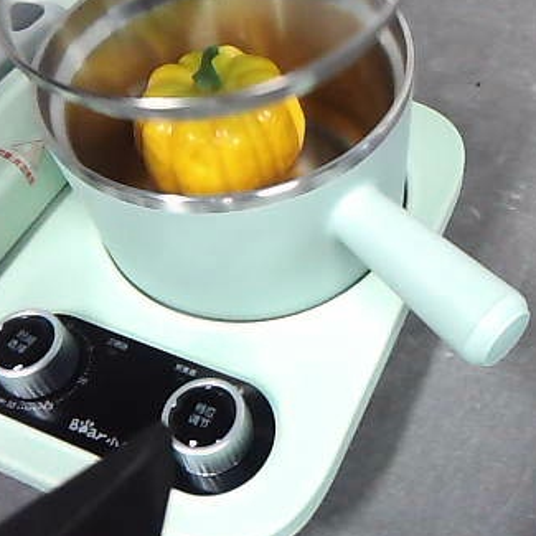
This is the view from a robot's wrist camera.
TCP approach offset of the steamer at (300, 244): 0.18m
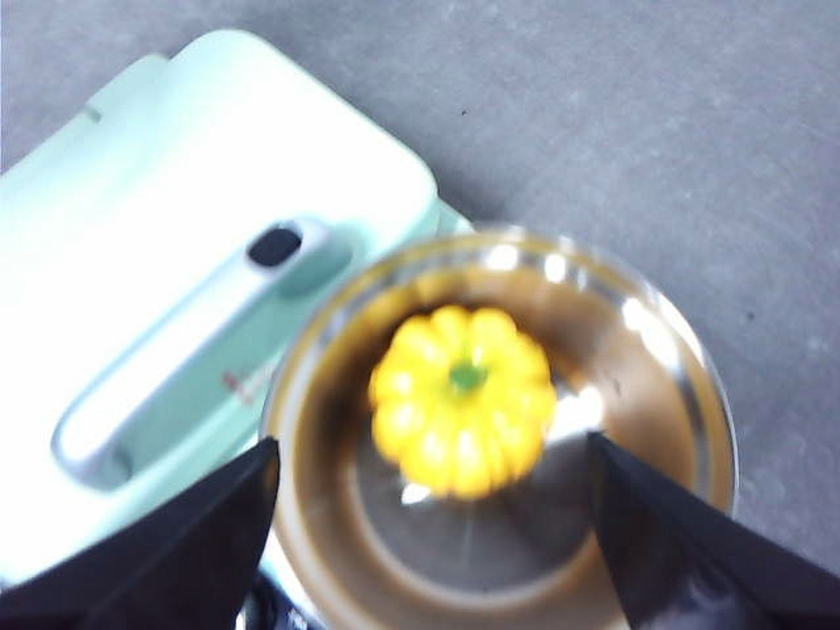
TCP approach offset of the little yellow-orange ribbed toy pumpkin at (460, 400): 0.10m
